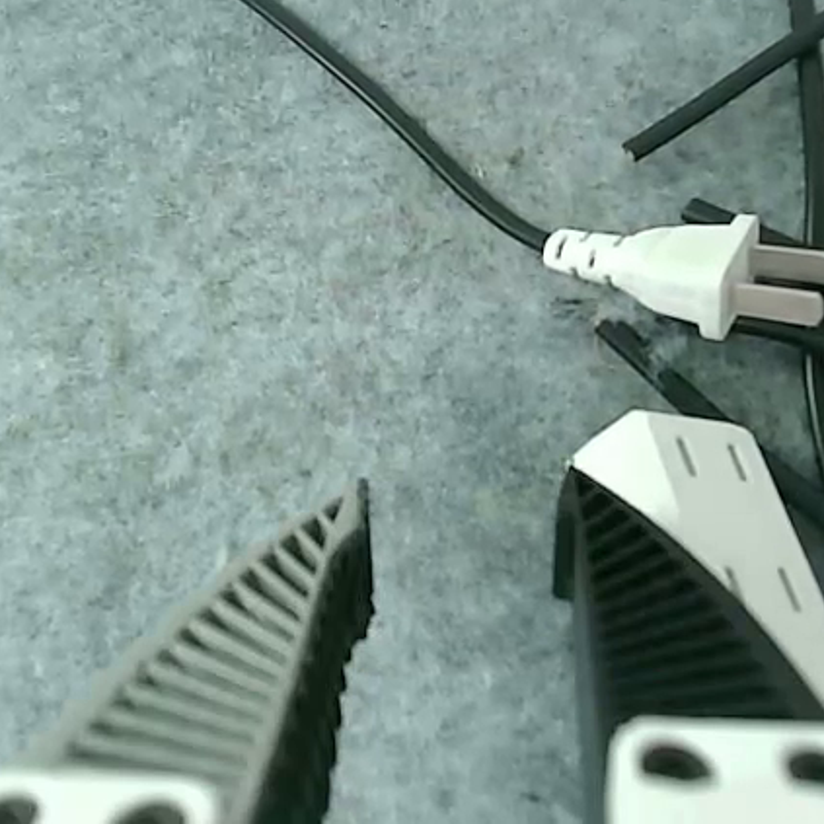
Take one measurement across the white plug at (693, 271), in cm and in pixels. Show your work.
Actual span ≈ 1.9 cm
Edges: (689, 227), (698, 326)
Apparent span = √((698 - 689)² + (326 - 227)²) = 99 px
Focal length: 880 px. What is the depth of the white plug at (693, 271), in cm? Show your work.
Depth = focal length · actual span / apparent span = 880 · 1.9 / 99 = 16.9 cm
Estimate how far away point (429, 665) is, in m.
0.16
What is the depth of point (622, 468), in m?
0.14
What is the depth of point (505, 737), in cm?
15.7
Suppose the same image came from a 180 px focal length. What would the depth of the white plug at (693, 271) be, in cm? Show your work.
Depth = focal length · actual span / apparent span = 180 · 1.9 / 99 = 3.5 cm
